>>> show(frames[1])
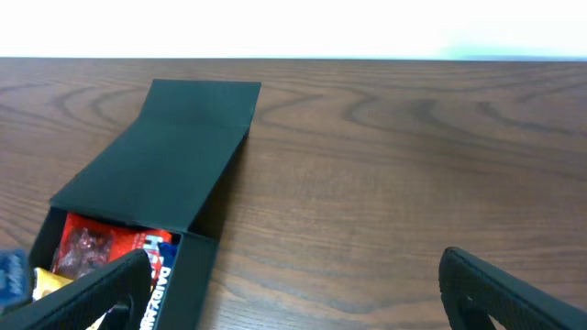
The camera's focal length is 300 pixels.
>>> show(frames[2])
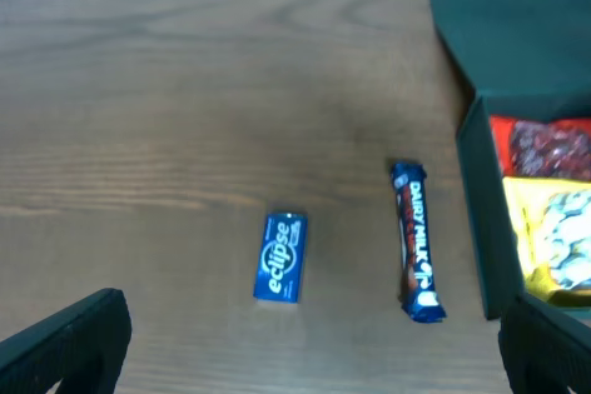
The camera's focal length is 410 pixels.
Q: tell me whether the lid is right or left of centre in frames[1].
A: left
